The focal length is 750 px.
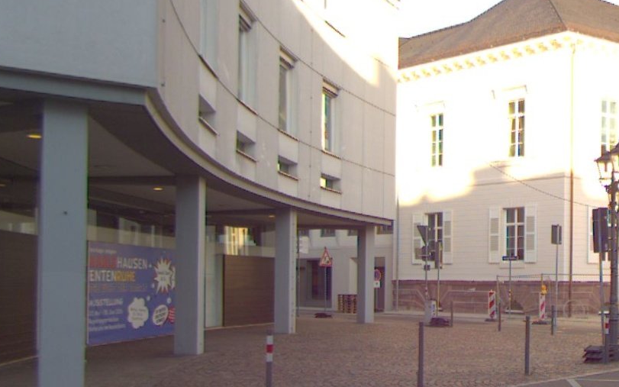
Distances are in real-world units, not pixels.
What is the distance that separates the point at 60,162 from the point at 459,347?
32.4ft

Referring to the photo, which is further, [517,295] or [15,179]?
[517,295]

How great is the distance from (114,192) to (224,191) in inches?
106

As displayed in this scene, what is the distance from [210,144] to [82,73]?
5961 mm

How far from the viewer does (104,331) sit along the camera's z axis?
722 inches

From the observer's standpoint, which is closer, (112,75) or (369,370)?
(112,75)

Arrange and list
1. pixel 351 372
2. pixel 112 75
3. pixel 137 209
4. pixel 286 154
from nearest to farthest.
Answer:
pixel 112 75 → pixel 351 372 → pixel 286 154 → pixel 137 209

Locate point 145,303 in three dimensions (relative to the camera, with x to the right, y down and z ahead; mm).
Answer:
(-4000, 2701, 20208)

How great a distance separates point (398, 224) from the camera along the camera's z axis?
140 ft

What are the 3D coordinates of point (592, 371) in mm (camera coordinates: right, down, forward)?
(4587, 2770, 11525)

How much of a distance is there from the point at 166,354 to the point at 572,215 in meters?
25.2

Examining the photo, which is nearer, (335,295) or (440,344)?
(440,344)

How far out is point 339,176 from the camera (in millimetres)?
24701

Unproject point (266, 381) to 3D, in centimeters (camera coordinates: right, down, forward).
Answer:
(-61, 267, 1138)

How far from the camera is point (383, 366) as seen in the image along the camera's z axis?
12822mm

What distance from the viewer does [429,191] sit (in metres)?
41.1

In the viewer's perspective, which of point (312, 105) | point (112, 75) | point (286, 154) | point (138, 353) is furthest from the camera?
point (312, 105)

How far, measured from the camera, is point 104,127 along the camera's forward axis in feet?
39.2

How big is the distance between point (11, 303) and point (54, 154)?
19.0 ft

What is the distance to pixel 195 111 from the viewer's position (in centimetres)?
1553

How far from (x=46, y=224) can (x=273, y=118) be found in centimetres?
1240

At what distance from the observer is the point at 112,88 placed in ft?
32.3

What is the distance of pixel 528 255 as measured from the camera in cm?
3554
